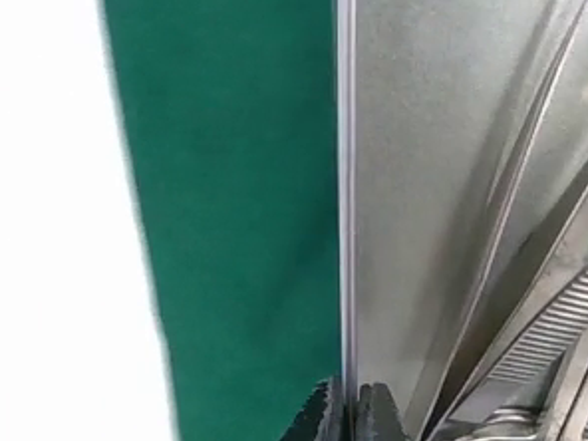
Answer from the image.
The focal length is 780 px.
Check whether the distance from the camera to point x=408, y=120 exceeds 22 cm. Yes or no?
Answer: no
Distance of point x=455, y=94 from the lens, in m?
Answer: 0.151 m
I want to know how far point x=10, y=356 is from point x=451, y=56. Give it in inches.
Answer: 5.7 in
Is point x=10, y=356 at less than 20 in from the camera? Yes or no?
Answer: yes
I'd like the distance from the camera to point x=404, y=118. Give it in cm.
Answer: 15.4 cm
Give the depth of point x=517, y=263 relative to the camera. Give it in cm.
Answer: 16.2 cm
